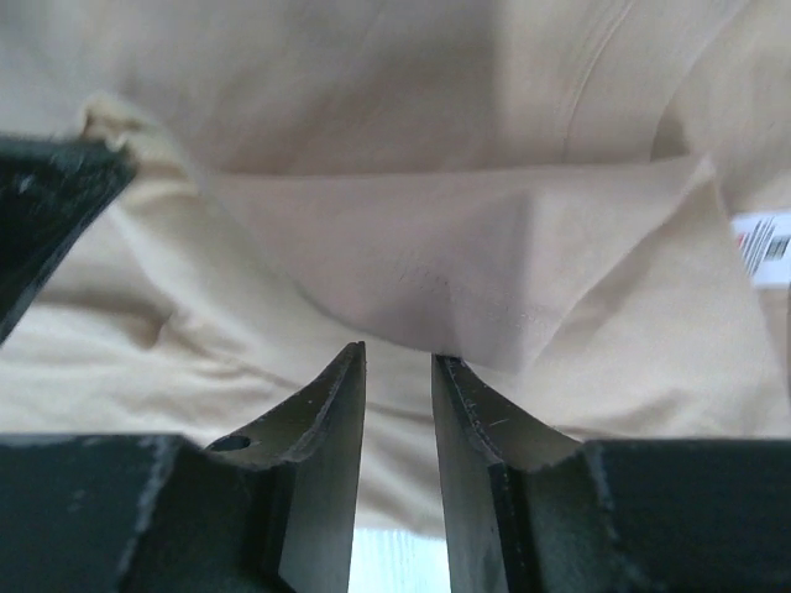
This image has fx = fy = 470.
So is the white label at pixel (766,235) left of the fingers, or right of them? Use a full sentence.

Relative to the gripper, the white label at pixel (766,235) is on the right.

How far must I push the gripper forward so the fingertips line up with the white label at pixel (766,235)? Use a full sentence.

The gripper's remaining advance to be level with the white label at pixel (766,235) is 17 mm.

